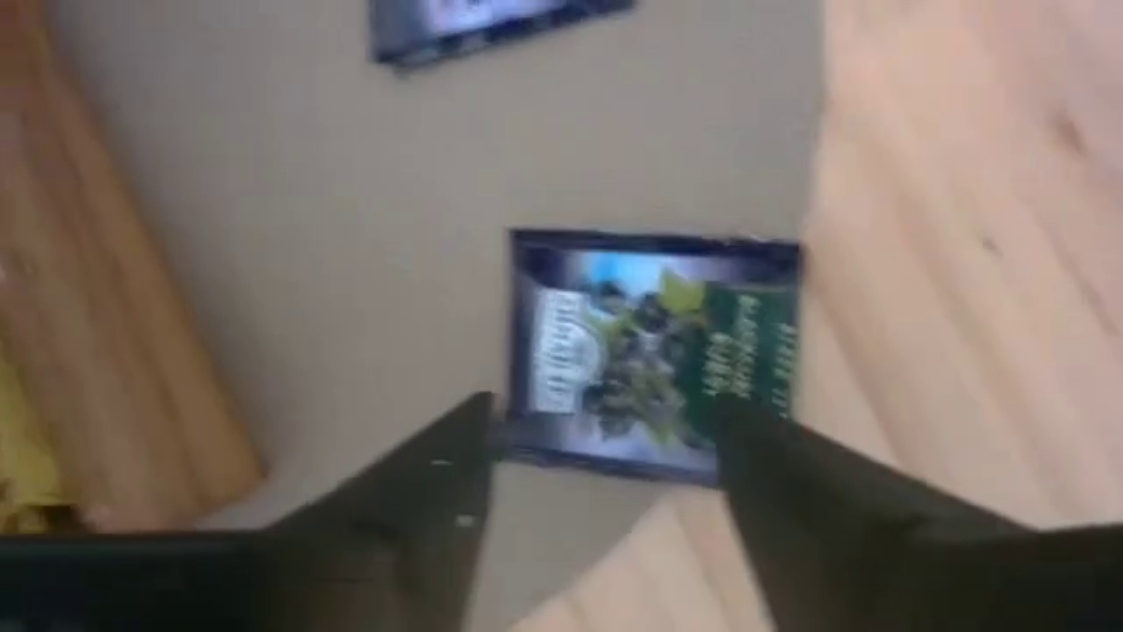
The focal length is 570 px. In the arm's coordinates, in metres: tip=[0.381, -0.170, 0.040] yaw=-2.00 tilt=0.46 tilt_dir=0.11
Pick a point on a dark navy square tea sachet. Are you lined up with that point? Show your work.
Dark navy square tea sachet: pixel (651, 355)
Going straight down, the gripper lands at: (639, 393)
Offset right in the picture ≈ 0.004 m
Offset up in the picture ≈ 0.011 m
Picture right, in the arm's axes = (cos(yaw), sin(yaw)) = (cos(-2.00), sin(-2.00)) = (-0.416, -0.909)
Picture up, in the arm's axes = (-sin(yaw), cos(yaw)) = (0.909, -0.416)
Move = offset right × picture right + offset up × picture up = 0.004 × (-0.416, -0.909) + 0.011 × (0.909, -0.416) = (0.008, -0.008) m
Target = tip + move = (0.381, -0.170) + (0.008, -0.008) = (0.389, -0.178) m
Distance to move = √(0.008² + (-0.008)²) = 0.011 m
Lined up (within 0.02 m)? 0.011 < 0.02, so yes
